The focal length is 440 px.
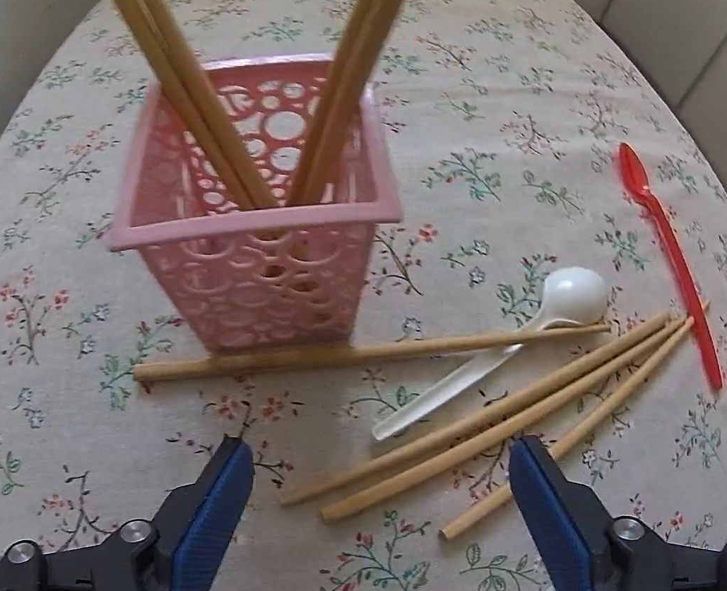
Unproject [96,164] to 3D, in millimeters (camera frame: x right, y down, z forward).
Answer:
(-178, -90, 242)

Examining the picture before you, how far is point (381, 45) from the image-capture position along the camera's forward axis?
12.2 cm

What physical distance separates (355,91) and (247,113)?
0.160ft

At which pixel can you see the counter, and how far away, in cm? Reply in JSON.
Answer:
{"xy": [452, 45], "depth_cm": 33.6}

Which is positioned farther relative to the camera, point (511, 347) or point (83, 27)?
point (83, 27)

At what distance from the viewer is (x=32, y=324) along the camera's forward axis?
0.187m

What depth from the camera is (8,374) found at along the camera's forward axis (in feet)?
0.568

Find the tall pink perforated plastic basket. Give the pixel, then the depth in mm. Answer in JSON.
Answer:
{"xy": [268, 264], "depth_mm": 134}

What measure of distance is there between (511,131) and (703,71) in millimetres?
832

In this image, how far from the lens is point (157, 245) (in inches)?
4.12

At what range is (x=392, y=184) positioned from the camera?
0.116 m

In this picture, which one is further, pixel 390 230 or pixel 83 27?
pixel 83 27

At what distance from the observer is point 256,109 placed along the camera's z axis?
0.153 m

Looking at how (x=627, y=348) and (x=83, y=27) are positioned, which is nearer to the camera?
(x=627, y=348)

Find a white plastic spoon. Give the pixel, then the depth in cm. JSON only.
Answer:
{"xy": [487, 356], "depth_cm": 20.5}

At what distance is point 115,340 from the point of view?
0.191 meters

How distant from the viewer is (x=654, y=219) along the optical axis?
0.263m

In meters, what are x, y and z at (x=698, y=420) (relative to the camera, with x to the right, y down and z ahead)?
(0.204, 0.073, 0.200)

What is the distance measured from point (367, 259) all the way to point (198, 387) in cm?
10.5

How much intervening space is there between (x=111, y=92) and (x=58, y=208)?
0.396 ft
